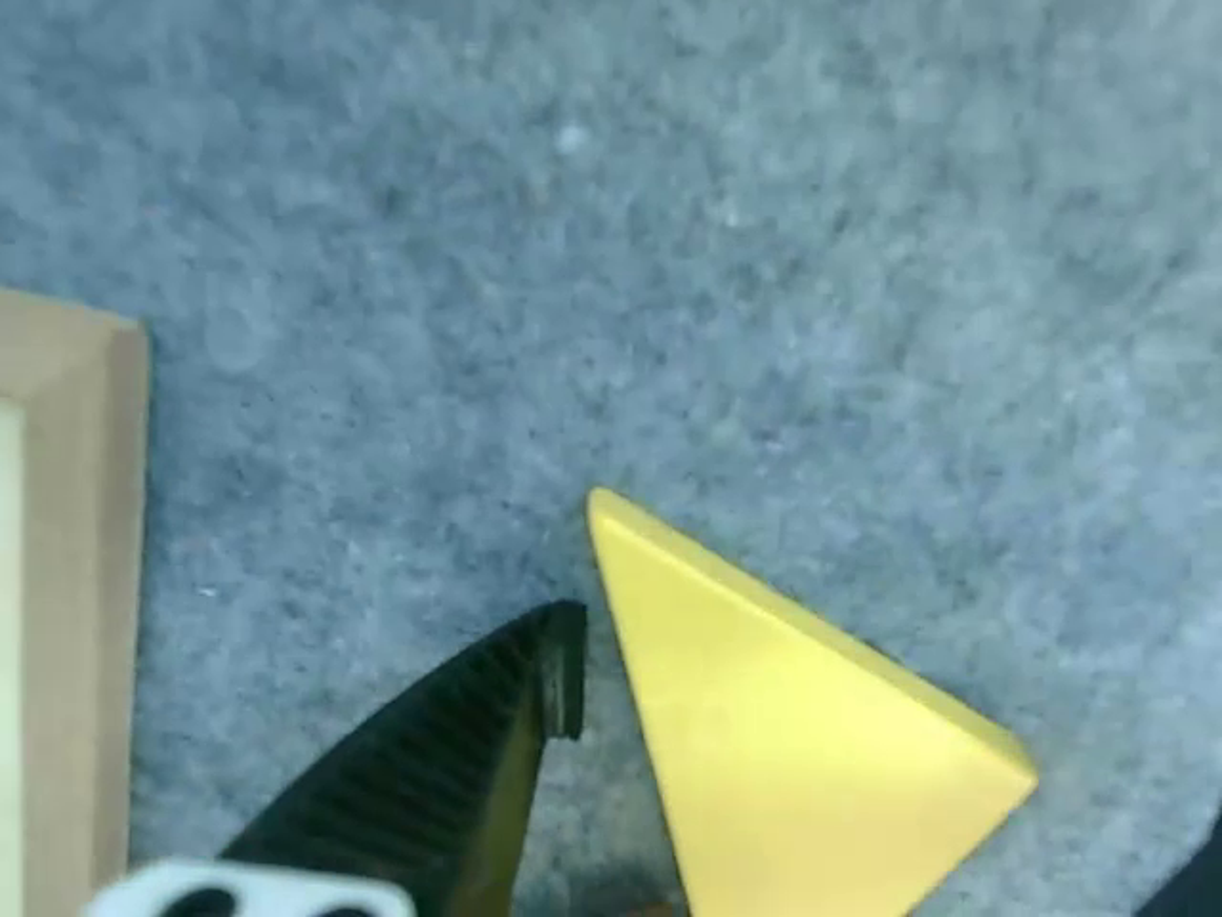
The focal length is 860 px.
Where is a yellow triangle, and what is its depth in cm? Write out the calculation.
Position in the image: (829, 784)
Edge pixels: (678, 865), (824, 621)
Apparent size = sqrt((824 - 678)^2 + (865 - 621)^2) = 284 px
Actual size ≈ 4.0 cm
Depth = focal length * actual size / apparent size = 860 * 4.0 / 284 = 12.1 cm
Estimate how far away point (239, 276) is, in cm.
10.1
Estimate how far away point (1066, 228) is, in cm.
9.6
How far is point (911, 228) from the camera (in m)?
0.097
